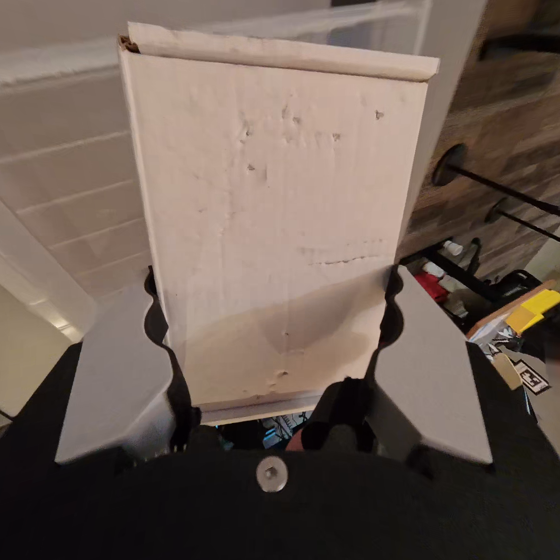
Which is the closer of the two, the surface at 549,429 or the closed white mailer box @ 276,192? the closed white mailer box @ 276,192
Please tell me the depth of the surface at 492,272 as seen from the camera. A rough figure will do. 141 in
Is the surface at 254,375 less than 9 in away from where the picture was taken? yes
